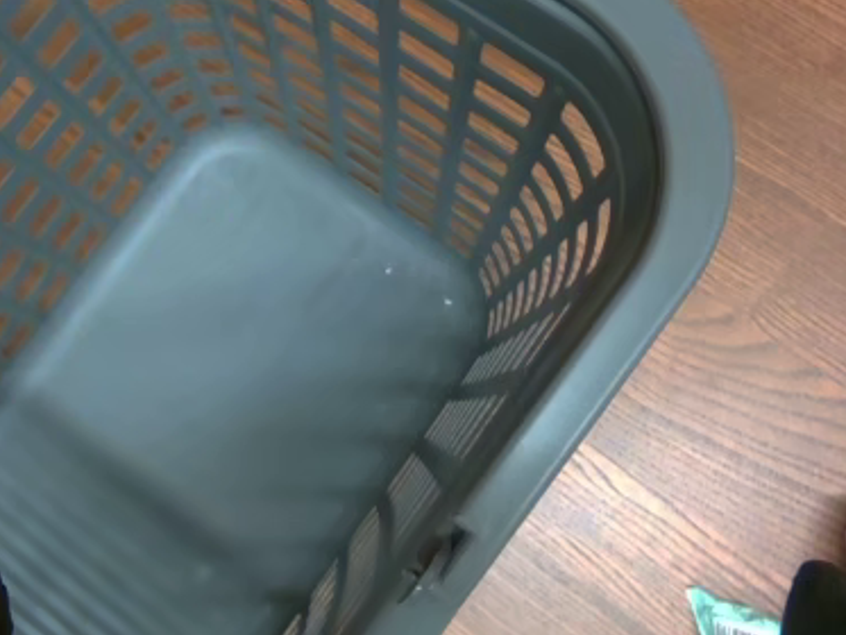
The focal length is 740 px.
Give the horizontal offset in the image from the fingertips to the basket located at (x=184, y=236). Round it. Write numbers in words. left five inches
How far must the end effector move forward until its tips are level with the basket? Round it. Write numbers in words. sixteen inches
